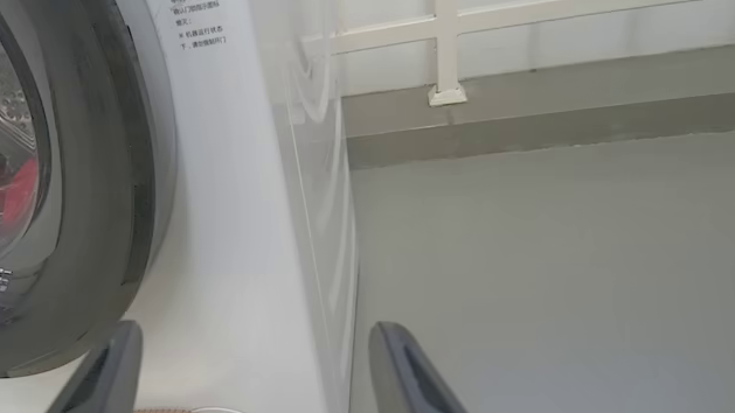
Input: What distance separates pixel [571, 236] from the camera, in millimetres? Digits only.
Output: 835
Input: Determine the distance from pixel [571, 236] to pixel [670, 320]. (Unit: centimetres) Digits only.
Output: 17.8
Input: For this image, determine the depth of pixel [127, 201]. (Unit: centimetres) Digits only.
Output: 32.9
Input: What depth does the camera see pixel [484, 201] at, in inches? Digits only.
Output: 37.0
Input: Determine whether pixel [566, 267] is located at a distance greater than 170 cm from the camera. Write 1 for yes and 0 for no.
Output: 0
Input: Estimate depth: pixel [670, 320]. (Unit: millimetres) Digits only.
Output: 688
